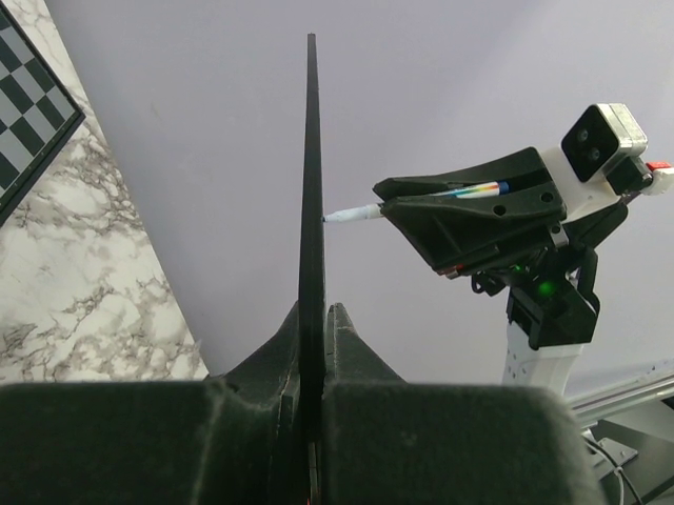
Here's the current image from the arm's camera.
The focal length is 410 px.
Prompt: How much further away from here is the surface at (59, 236) than the surface at (417, 215) in m?
Response: approximately 0.198 metres

Prompt: How much further away from here is the surface at (272, 317) than the surface at (452, 450) in m?
Response: approximately 0.719 metres

Prompt: How much further away from here is the surface at (85, 348) than the surface at (207, 476) in m?
Response: approximately 0.416 metres

Prompt: How far does the surface at (59, 236) sit from the surface at (133, 371) in m?
Response: approximately 0.188 metres

